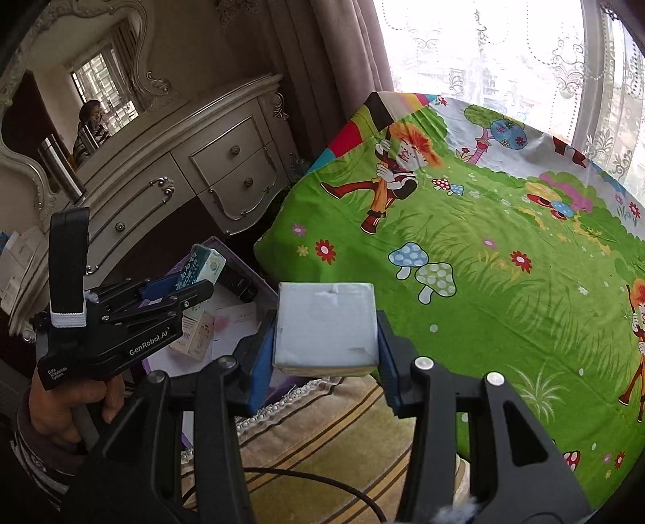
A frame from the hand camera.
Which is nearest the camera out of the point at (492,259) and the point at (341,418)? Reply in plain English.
the point at (341,418)
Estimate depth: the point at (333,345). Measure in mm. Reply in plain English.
About 90 millimetres.
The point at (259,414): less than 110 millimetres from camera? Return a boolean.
False
